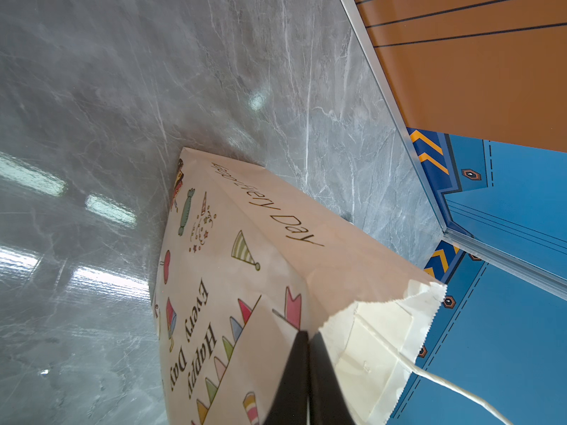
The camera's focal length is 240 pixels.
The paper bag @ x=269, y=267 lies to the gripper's left.
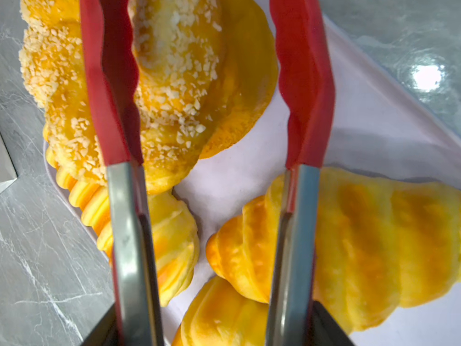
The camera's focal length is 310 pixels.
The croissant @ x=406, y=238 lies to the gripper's right.
